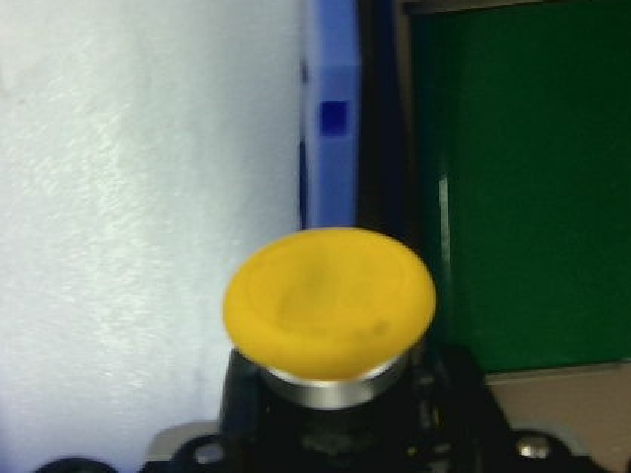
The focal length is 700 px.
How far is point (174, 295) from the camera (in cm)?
32.5
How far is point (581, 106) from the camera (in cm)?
26.7
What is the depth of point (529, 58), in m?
0.262
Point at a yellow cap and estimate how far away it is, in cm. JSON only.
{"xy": [328, 302], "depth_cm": 14.2}
